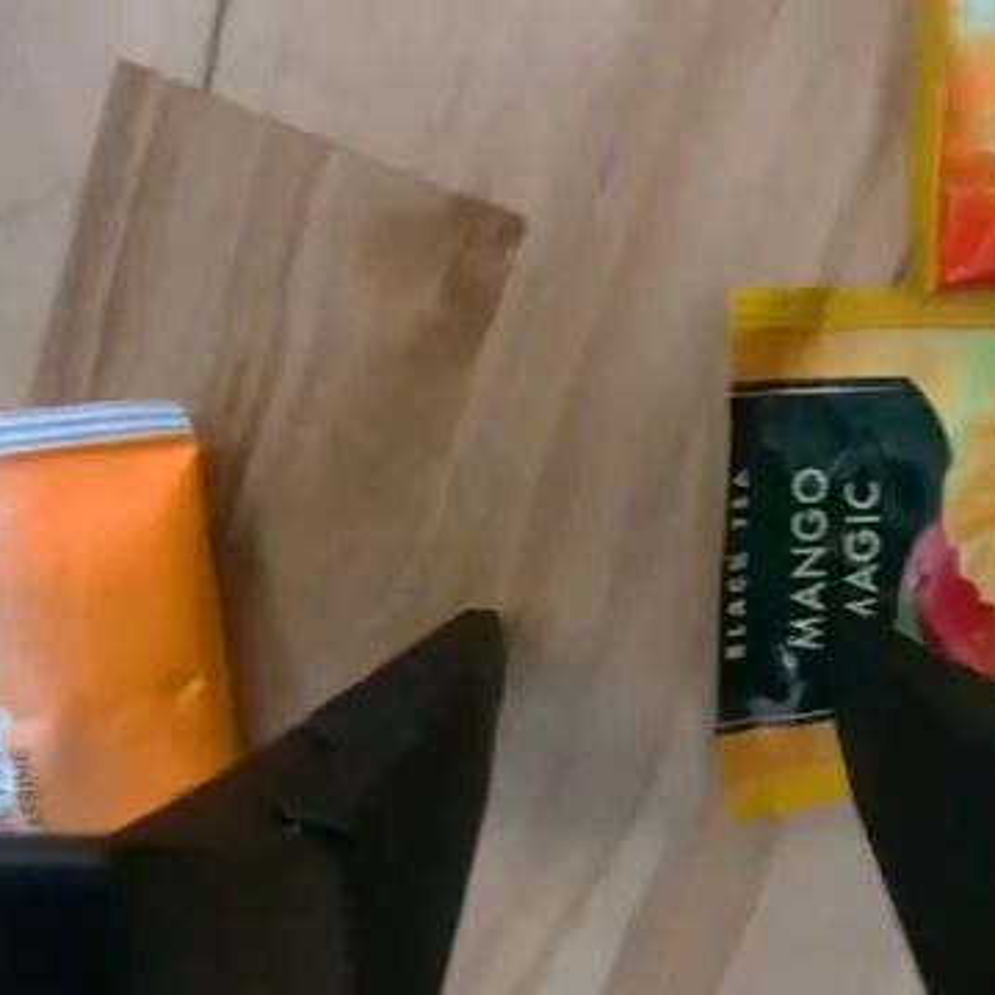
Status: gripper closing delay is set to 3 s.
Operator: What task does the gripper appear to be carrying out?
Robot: Picking up packets
Operator: Depth to the mango sachet near (985, 548), please. Measure in inches.
Robot: about 4.6 in
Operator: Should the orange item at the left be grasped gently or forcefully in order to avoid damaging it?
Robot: Gently
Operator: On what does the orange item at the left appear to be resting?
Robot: On a wooden surface
Operator: how far left or right do the fingers have to go to be in line with the mango sachet near (985, 548)
Measure in inches.
Robot: right: 1.6 in
Operator: What up/down adjustment of the end effector, in its own frame, centers it on the mango sachet near (985, 548) in inches?
Robot: up: 0.4 in
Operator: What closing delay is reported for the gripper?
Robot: The reported closing delay is 3 s.
